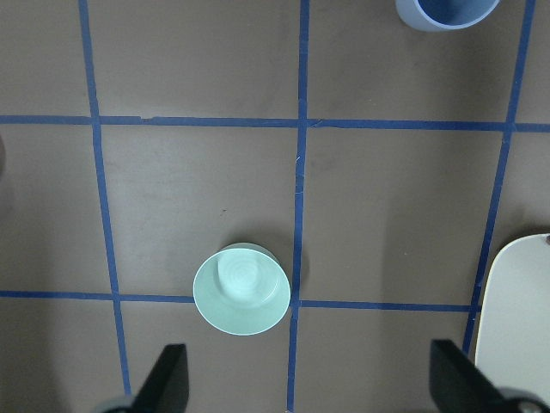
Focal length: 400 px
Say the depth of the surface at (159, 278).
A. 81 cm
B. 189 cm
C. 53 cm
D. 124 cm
C
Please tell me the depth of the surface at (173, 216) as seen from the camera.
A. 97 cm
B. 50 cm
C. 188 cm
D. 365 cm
B
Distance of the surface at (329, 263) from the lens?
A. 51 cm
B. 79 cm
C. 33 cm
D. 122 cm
A
